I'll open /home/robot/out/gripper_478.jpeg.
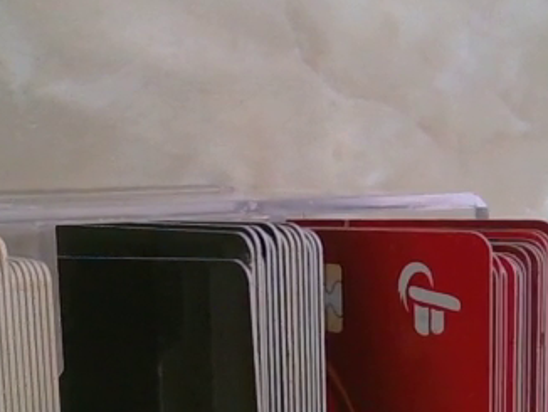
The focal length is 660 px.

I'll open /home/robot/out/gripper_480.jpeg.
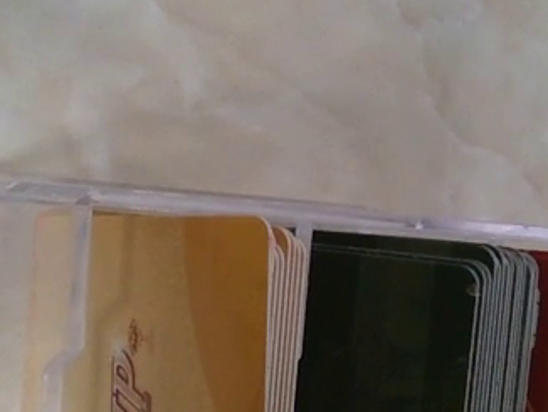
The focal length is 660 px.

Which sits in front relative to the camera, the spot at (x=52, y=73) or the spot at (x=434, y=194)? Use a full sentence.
Of the spot at (x=52, y=73) and the spot at (x=434, y=194), nearest the camera position is the spot at (x=52, y=73).
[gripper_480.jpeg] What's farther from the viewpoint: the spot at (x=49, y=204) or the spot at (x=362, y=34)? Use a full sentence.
Of the spot at (x=49, y=204) and the spot at (x=362, y=34), the camera is farther from the spot at (x=362, y=34).
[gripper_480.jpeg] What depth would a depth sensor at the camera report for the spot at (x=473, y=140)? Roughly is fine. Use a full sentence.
The spot at (x=473, y=140) has a depth from the camera of 18 centimetres.
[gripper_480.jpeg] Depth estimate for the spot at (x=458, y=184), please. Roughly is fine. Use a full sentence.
The camera sees the spot at (x=458, y=184) at a depth of 18 centimetres.
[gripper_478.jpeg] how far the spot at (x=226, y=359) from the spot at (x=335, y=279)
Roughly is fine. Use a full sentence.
The actual distance between the spot at (x=226, y=359) and the spot at (x=335, y=279) is close to 2 centimetres.
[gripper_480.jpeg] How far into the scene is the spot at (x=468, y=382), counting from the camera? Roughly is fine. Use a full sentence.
The picture puts the spot at (x=468, y=382) at a depth of 9 centimetres.
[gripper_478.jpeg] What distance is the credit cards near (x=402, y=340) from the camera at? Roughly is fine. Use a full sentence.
Along the camera's viewing axis, the credit cards near (x=402, y=340) are 9 centimetres out.
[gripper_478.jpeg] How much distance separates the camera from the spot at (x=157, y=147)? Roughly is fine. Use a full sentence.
The range from the camera to the spot at (x=157, y=147) is 15 centimetres.
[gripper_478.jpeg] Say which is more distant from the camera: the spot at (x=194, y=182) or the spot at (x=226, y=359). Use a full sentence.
Given the spot at (x=194, y=182) and the spot at (x=226, y=359), the farther one from the lens is the spot at (x=194, y=182).
